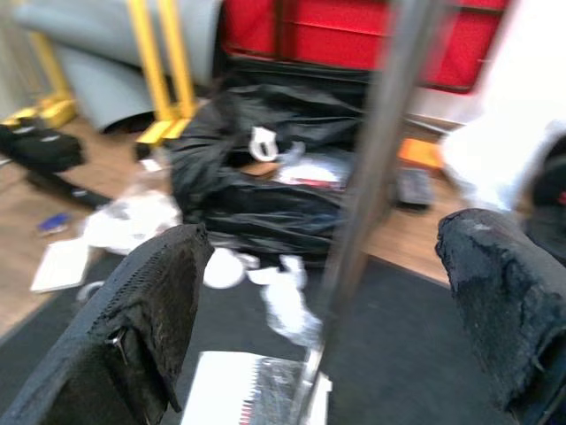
Operator: Depth of the point at (92,195) from the viewer? Tell me briefly.
Robot: About 981 mm.
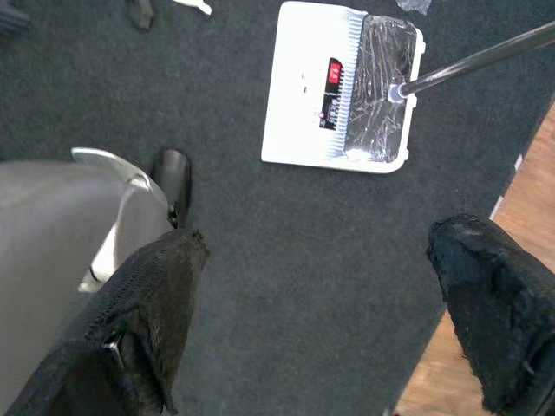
Operator: Depth of the white dustpan @ (342,81) from the viewer? Tell me briefly.
Robot: About 611 mm.
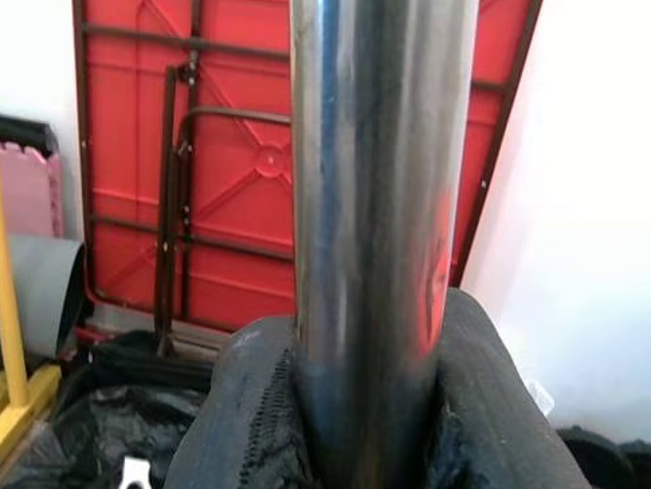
Operator: Depth of the point at (138,478) from the viewer? Tell me briefly.
Robot: About 926 mm.
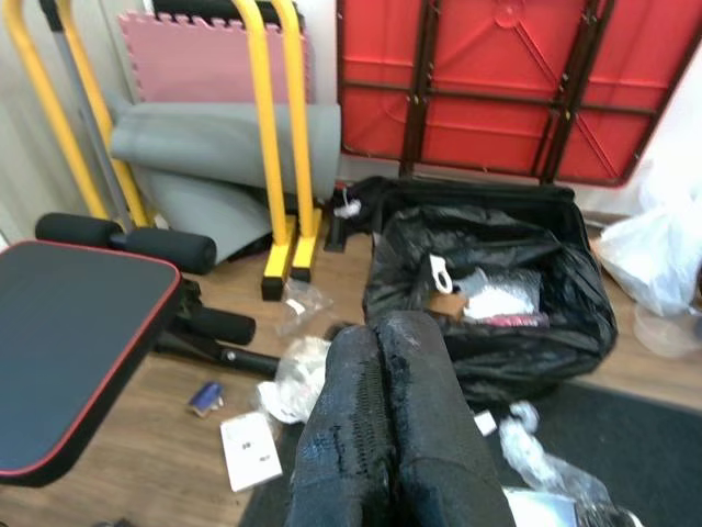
Operator: Depth of the paper card @ (249,449) from the viewer? Tell me briefly.
Robot: About 882 mm.
